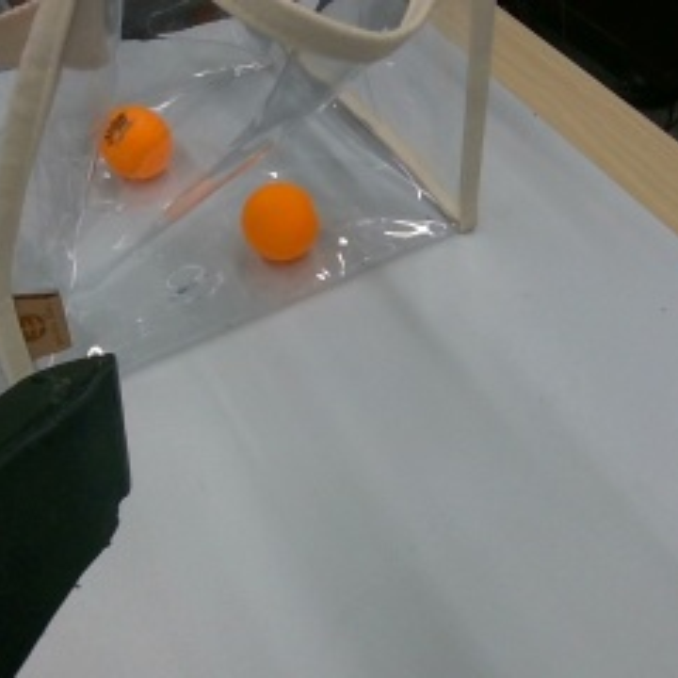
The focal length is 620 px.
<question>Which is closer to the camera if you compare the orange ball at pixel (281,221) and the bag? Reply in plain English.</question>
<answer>Between the orange ball at pixel (281,221) and the bag, the one more in the foreground is the orange ball.</answer>
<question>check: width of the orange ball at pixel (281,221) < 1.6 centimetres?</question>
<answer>no</answer>
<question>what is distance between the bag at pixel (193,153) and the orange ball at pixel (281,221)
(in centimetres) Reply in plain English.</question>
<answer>A straight line from the bag at pixel (193,153) to the orange ball at pixel (281,221) would be 11.1 centimetres long.</answer>
